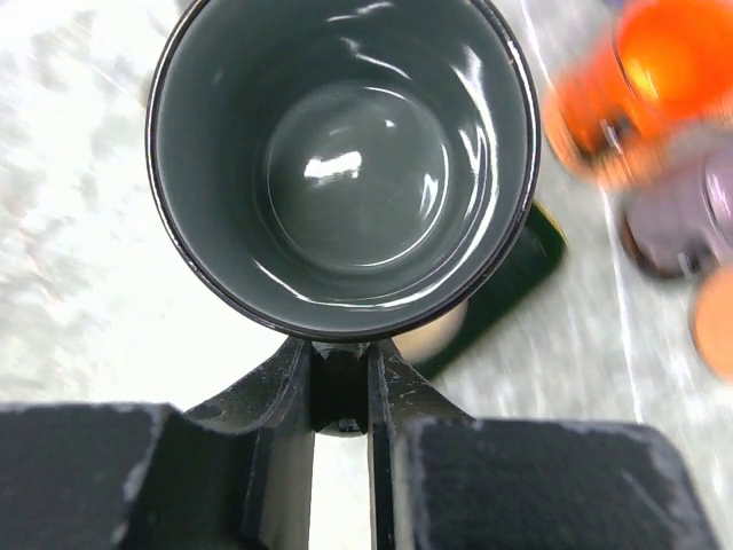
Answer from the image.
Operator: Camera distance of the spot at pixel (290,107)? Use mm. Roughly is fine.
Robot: 133 mm.
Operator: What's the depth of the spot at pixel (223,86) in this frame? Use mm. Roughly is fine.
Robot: 116 mm.
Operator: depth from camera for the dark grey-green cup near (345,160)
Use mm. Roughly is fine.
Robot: 136 mm.
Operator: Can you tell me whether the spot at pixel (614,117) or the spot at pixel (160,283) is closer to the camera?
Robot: The spot at pixel (614,117).
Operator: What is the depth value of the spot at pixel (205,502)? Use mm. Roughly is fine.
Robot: 36 mm.
